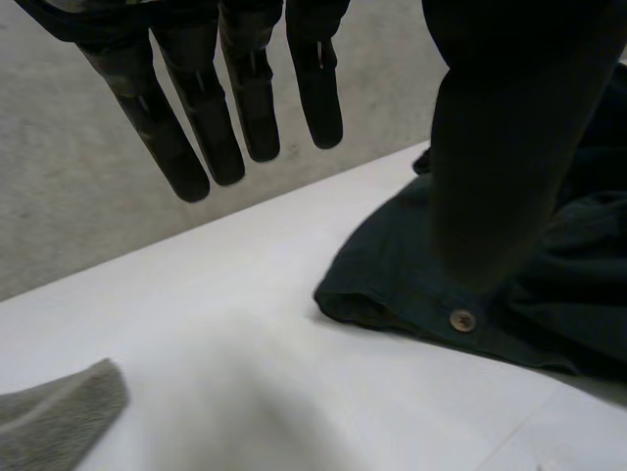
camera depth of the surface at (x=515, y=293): 267 millimeters
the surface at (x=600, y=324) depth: 225 millimeters
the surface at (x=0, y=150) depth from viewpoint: 482 millimeters
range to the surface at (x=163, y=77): 559 millimeters
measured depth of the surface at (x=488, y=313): 276 millimeters
